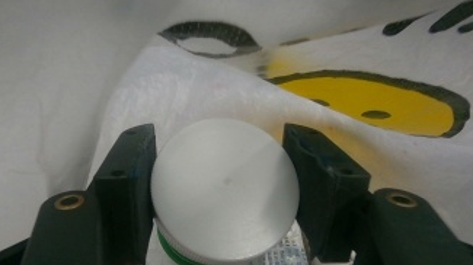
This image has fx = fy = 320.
the white cap at (224, 182) physical width: 0.043 meters
sensor-to-white cap at (224, 182) distance: 0.094 meters
